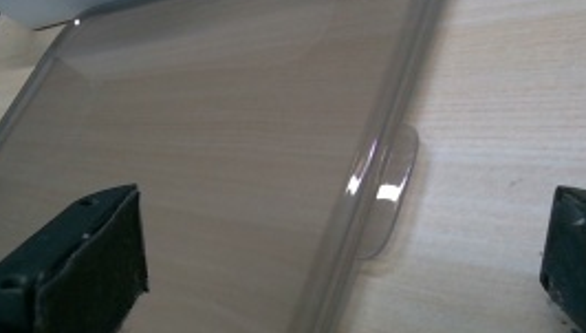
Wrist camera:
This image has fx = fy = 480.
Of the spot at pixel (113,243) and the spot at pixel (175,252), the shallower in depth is the spot at pixel (113,243).
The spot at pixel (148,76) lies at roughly 26.7cm from the camera.
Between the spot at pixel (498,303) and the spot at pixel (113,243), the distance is 8.5cm.
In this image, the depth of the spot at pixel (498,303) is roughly 10.9cm.
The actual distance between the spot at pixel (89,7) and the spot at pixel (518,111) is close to 32.9cm.
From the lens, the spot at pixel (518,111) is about 13.2cm away.
